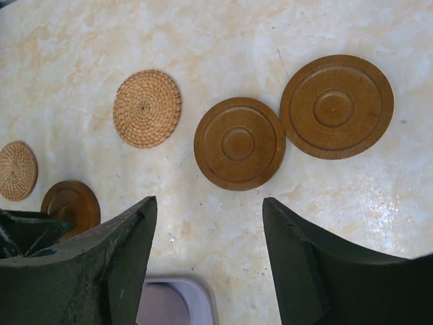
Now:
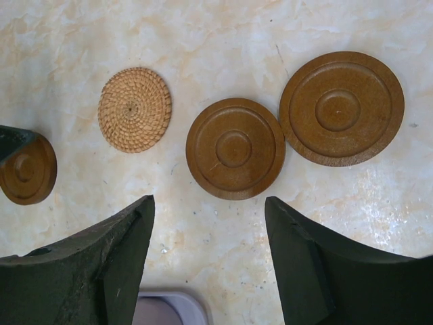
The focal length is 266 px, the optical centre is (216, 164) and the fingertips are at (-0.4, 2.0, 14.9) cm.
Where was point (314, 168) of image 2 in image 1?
[312, 161]
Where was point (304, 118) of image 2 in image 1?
[303, 115]
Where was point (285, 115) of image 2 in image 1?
[285, 112]
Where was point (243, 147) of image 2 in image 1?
[246, 142]
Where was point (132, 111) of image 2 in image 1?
[145, 110]
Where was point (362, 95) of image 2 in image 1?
[356, 94]
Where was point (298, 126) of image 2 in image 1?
[297, 122]
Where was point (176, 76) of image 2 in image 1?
[186, 77]
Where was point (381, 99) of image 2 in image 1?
[373, 98]
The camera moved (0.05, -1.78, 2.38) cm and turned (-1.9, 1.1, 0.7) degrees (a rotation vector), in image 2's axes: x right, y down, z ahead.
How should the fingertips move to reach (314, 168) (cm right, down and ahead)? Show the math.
Match in image 1: (312, 161)
Lens distortion: small
With the camera's turn undone = (312, 161) rotated by (1.9, -1.1, -0.7) degrees = (306, 151)
Shift in y = 151 - 168 = -17 px
Pixels from centre = 151 - 164 = -13 px
Depth = (focal length * move down - pixels from centre * move ahead) / shift = (266 * (-1.78) - (-13) * 2.38) / (-17) = (-473.48 - (-30.94)) / (-17) = -442.54 / (-17) = 26.0 cm
Right of the camera = (x - centre x) * depth / focal length = (314 - 216) * 26.0 / 266 = 9.6 cm
Down from the camera = (y - centre y) * depth / focal length = (168 - 164) * 26.0 / 266 = 0.4 cm
Offset = (right, down, depth) - fingertips = (9.6, 0.4, 26.0) - (-0.4, 2.0, 14.9) = (10.0, -1.6, 11.1) cm
Between the fingers? no
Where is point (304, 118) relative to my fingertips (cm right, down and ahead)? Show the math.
Match in image 1: (303, 115)
Lens distortion: small
With the camera's turn undone = (303, 115) rotated by (1.9, -1.1, -0.7) degrees = (297, 105)
Shift in y = 105 - 118 = -13 px
Pixels from centre = 105 - 164 = -59 px
Depth = (focal length * move down - pixels from centre * move ahead) / shift = (266 * (-1.78) - (-59) * 2.38) / (-13) = (-473.48 - (-140.42)) / (-13) = -333.06 / (-13) = 25.6 cm
Right of the camera = (x - centre x) * depth / focal length = (304 - 216) * 25.6 / 266 = 8.5 cm
Down from the camera = (y - centre y) * depth / focal length = (118 - 164) * 25.6 / 266 = -4.4 cm
Offset = (right, down, depth) - fingertips = (8.5, -4.4, 25.6) - (-0.4, 2.0, 14.9) = (8.9, -6.4, 10.7) cm
Between the fingers? no
